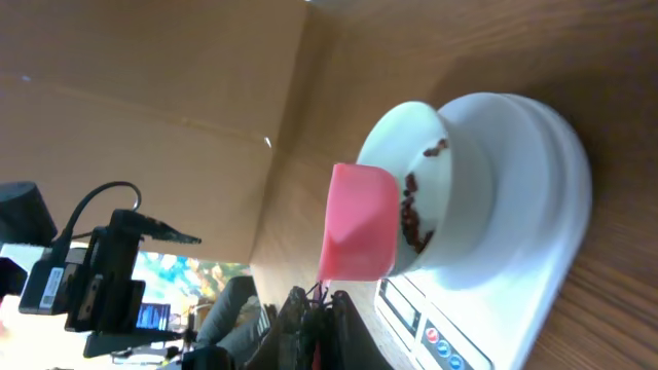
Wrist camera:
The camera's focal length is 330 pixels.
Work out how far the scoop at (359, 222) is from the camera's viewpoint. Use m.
0.110m from the camera.
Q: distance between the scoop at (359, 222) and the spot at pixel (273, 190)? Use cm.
They're about 81.8cm apart.
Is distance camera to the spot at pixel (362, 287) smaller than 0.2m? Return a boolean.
false
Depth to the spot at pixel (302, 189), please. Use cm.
Roughly 68.4cm from the viewpoint.
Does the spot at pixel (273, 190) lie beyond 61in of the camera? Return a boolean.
false
